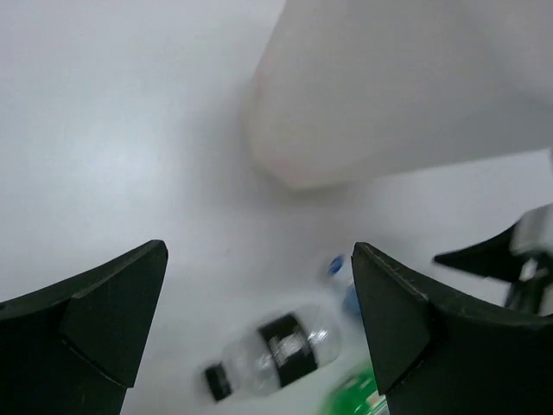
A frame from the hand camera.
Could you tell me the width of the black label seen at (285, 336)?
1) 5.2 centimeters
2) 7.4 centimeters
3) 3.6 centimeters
3) 3.6 centimeters
